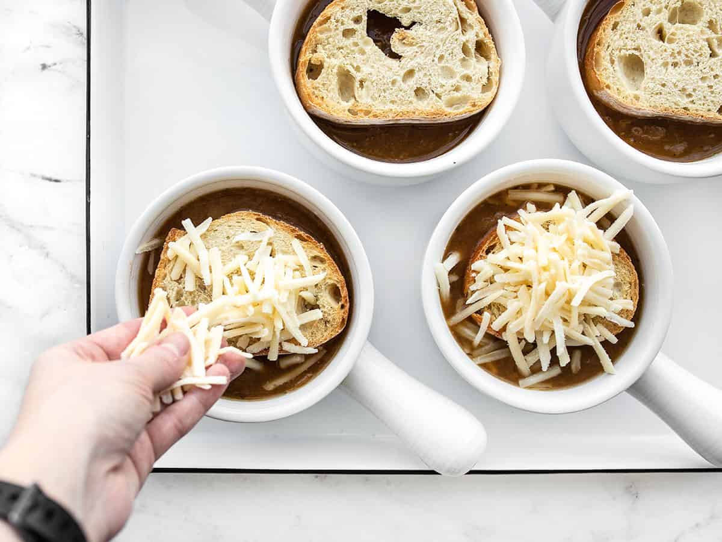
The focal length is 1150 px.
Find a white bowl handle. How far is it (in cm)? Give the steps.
Position in the image: (418, 415)
Edges: (354, 364), (477, 461)
Size in the image = √((477 − 354)² + (461 − 364)²) = 157 px
Physical size ≈ 7.6 cm
Depth = focal length × physical size ÷ size in the image = 1150 × 7.6 ÷ 157 = 55.7 cm
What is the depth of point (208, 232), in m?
0.558
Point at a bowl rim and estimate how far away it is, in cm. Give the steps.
Position in the image: (351, 254)
Edges: (175, 183), (344, 376)
Size in the image = √((344 − 175)² + (376 − 183)²) = 257 px
Physical size ≈ 12.4 cm
Depth = focal length × physical size ÷ size in the image = 1150 × 12.4 ÷ 257 = 55.5 cm
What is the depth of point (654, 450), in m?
0.619
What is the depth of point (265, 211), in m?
0.575
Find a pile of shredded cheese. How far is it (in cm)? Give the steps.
Position in the image: (546, 285)
Edges: (490, 361), (618, 191)
Size in the image = √((618 − 490)² + (361 − 191)²) = 213 px
Physical size ≈ 10.3 cm
Depth = focal length × physical size ÷ size in the image = 1150 × 10.3 ÷ 213 = 55.6 cm
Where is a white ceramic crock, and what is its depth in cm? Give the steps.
Position in the image: (352, 358)
Edges: (165, 193), (473, 465)
Size in the image = √((473 − 165)² + (465 − 193)²) = 411 px
Physical size ≈ 20.0 cm
Depth = focal length × physical size ÷ size in the image = 1150 × 20.0 ÷ 411 = 56.0 cm
